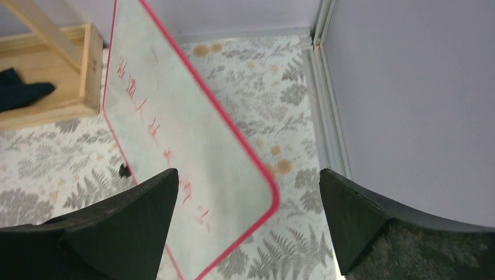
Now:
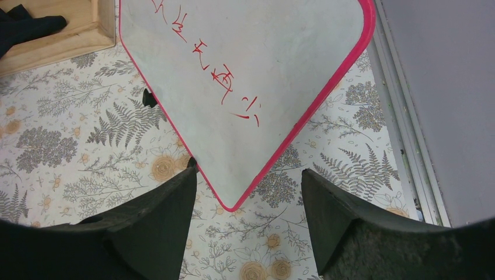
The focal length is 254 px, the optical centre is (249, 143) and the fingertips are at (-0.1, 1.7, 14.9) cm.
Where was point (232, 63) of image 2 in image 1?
[191, 175]
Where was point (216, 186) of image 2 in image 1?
[178, 262]
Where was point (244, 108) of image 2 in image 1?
[200, 214]
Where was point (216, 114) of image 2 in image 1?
[179, 210]
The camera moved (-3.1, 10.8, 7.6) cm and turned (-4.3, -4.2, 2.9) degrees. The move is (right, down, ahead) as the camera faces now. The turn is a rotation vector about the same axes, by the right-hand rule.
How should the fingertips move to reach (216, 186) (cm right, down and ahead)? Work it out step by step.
Match in image 1: (178, 262)
Lens distortion: small
Without the rotation = (178, 262) rotated by (4.3, 4.2, -2.9) degrees = (205, 241)
Parallax in y = 241 − 186 = 55 px
Pixels from centre = 241 − 143 = 98 px
Depth = (focal length × move down − pixels from centre × move ahead) / parallax = (254 × 10.8 − 98 × 7.6) / 55 = (2743.2 − 744.8) / 55 = 1998.4 / 55 = 36.3 cm
Right of the camera = (x − centre x) × depth / focal length = (216 − 249) × 36.3 / 254 = -4.7 cm
Down from the camera = (y − centre y) × depth / focal length = (186 − 143) × 36.3 / 254 = 6.1 cm
From the fingertips = (right, down, depth) − fingertips = (-4.7, 6.1, 36.3) − (-0.1, 1.7, 14.9) = (-4.6, 4.4, 21.4) cm
Between the fingers? no
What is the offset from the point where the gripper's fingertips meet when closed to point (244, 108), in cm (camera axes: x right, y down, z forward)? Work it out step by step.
Match in image 1: (200, 214)
Lens distortion: small
Without the rotation = (200, 214) rotated by (4.3, 4.2, -2.9) degrees = (223, 195)
Parallax in y = 195 − 108 = 87 px
Pixels from centre = 195 − 143 = 52 px
Depth = (focal length × move down − pixels from centre × move ahead) / parallax = (254 × 10.8 − 52 × 7.6) / 87 = (2743.2 − 395.2) / 87 = 2348 / 87 = 27.0 cm
Right of the camera = (x − centre x) × depth / focal length = (244 − 249) × 27.0 / 254 = -0.5 cm
Down from the camera = (y − centre y) × depth / focal length = (108 − 143) × 27.0 / 254 = -3.7 cm
From the fingertips = (right, down, depth) − fingertips = (-0.5, -3.7, 27.0) − (-0.1, 1.7, 14.9) = (-0.4, -5.4, 12.1) cm
Between the fingers? no
